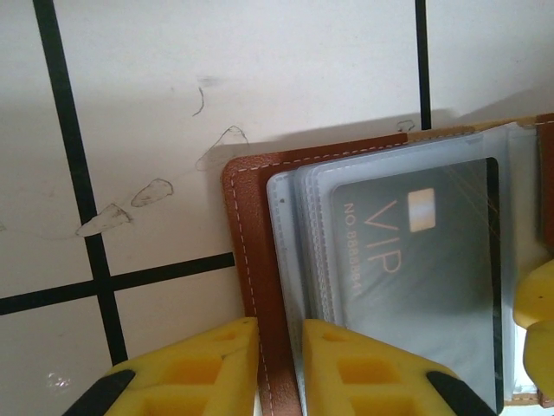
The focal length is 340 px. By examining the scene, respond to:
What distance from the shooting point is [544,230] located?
4.08 inches

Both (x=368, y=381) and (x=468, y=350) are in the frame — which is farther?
(x=468, y=350)

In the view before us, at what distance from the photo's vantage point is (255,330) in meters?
0.084

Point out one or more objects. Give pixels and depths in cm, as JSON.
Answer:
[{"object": "grey credit card", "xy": [424, 286], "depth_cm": 9.5}]

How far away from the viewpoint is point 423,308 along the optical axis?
0.314ft

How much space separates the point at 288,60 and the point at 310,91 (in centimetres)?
1.0

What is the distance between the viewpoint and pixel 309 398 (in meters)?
0.078

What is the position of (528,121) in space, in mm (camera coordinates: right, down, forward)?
(73, -25, 97)

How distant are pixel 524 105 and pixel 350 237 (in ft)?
0.291

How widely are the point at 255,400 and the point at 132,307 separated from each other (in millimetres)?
44

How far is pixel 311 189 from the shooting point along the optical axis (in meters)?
0.083

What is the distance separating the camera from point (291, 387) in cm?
9.6

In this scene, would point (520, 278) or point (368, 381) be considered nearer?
point (368, 381)

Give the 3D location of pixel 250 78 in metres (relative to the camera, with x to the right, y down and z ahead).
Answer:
(-0.006, -0.034, 0.089)

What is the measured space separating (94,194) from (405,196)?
0.077 m

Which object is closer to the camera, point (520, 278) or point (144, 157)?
point (144, 157)

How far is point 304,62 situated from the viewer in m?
0.093

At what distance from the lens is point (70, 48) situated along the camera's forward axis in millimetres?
76
